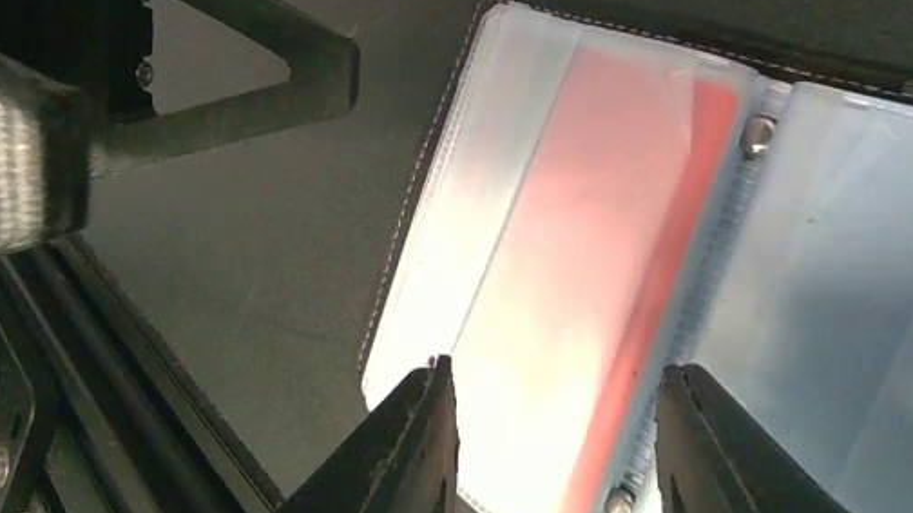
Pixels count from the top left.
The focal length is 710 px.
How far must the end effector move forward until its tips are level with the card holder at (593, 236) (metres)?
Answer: 0.042m
